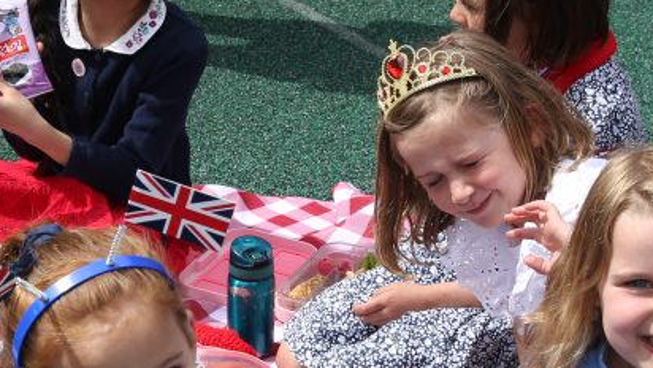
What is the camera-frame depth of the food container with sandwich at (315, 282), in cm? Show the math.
Opposite edges: (278, 316), (369, 252)
True size across the line of sight ≈ 24.7 cm
Apparent size = √((369 - 278)² + (316 - 252)²) = 111 px
Focal length ≈ 1490 px
Depth = focal length × true size / apparent size = 1490 × 24.7 / 111 = 331.6 cm
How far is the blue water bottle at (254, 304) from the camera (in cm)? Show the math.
Opposite edges: (258, 236), (258, 355)
True size across the line of sight ≈ 24.7 cm
Apparent size = 355 - 236 = 119 px
Depth = focal length × true size / apparent size = 1490 × 24.7 / 119 = 309.3 cm
